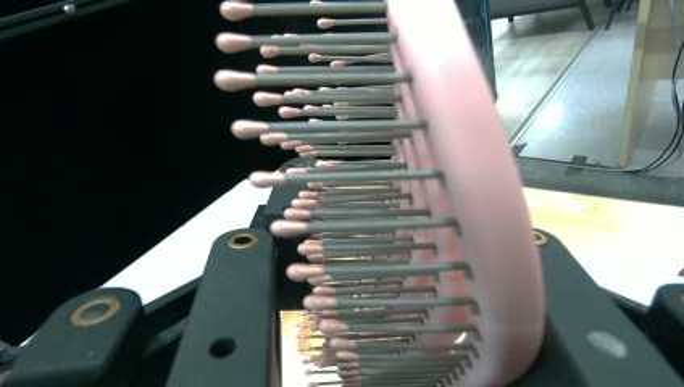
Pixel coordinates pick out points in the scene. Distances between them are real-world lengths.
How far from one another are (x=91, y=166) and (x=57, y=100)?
18.2cm

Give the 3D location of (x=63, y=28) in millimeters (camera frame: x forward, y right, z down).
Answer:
(862, -687, -408)

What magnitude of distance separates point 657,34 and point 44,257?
1879 mm

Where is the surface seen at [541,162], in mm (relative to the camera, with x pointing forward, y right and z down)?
(1535, 878, -136)

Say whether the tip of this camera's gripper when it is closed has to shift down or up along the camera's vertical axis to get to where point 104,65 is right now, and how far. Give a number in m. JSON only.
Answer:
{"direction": "up", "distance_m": 0.344}

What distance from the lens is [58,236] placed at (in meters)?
0.961

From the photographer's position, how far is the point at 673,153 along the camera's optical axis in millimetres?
1321

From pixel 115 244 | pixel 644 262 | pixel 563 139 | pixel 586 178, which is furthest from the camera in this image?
pixel 563 139

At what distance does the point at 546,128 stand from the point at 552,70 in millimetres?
772

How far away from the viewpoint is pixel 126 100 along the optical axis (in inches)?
37.81

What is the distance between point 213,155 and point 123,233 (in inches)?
13.87

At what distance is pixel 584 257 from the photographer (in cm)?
29.4

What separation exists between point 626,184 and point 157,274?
1533 mm

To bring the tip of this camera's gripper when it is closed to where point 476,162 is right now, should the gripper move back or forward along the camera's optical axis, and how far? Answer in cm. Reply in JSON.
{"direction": "back", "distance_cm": 6.5}

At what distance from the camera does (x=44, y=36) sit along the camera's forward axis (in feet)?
2.776

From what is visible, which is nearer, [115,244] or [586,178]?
[115,244]

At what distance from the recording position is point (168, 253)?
18.29 inches

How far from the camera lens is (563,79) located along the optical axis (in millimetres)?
2093

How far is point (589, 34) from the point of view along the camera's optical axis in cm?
254.8

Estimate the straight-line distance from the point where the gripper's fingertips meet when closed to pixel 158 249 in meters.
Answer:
0.458

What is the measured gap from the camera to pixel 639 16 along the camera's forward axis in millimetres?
1069

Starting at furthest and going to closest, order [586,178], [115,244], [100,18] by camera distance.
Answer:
1. [586,178]
2. [115,244]
3. [100,18]

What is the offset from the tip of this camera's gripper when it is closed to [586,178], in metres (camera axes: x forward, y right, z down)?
(1.256, 0.953, -0.065)

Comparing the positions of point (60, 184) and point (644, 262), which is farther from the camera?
point (60, 184)

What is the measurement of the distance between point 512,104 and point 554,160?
649mm

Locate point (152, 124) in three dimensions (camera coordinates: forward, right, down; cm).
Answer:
(100.8, -54.6, -19.7)
